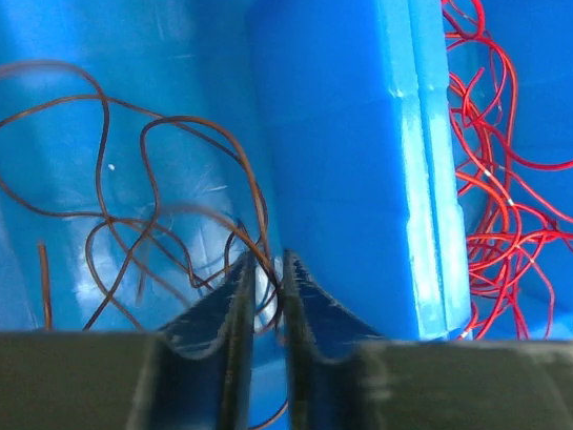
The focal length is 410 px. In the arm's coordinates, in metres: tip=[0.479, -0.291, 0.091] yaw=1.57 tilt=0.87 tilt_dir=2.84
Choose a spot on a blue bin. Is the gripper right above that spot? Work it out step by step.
Blue bin: at (310, 53)
Spot straight below the gripper: (224, 239)
Gap right in the picture ~ 0.017 m
Gap up in the picture ~ 0.075 m
Picture right, in the arm's axes = (cos(yaw), sin(yaw)) = (cos(1.57), sin(1.57)) = (0.001, 1.000)
Picture up, in the arm's axes = (-sin(yaw), cos(yaw)) = (-1.000, 0.001)
Move = gap right * picture right + gap up * picture up = 0.017 * (0.001, 1.000) + 0.075 * (-1.000, 0.001) = (-0.075, 0.017) m
Target = tip + move = (0.479, -0.291) + (-0.075, 0.017) = (0.404, -0.274) m
Distance to move = sqrt((-0.075)**2 + 0.017**2) = 0.077 m
Lined up (within 0.02 m)? 0.077 >= 0.02, so no
